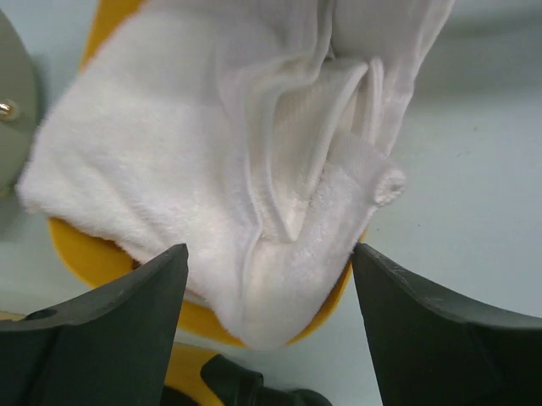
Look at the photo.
Could you check if point (52,84) is closer to the camera than 8.9 inches?
(1) Yes
(2) No
-> 2
What depth would a depth sensor at the camera report for point (398,73)?
(1) 13.6 inches
(2) 2.0 inches
(3) 7.2 inches
(4) 3.8 inches
-> 3
Between point (92,338) and point (136,334), which is nearer the lens?
(1) point (92,338)
(2) point (136,334)
-> 1
Compute the depth of point (140,386) in camera coordinates.
(1) 12.0 inches
(2) 3.6 inches
(3) 6.6 inches
(4) 2.0 inches
-> 2
Work out how far point (124,133) is from the camera's viewpoint.
(1) 12.3 inches
(2) 7.8 inches
-> 2
Give me the depth of point (487,261).
(1) 4.7 inches
(2) 10.2 inches
-> 2
Distance, point (52,84) to point (140,386)?
(1) 10.1 inches
(2) 24.6 inches
(3) 15.7 inches
(4) 38.5 inches
-> 3
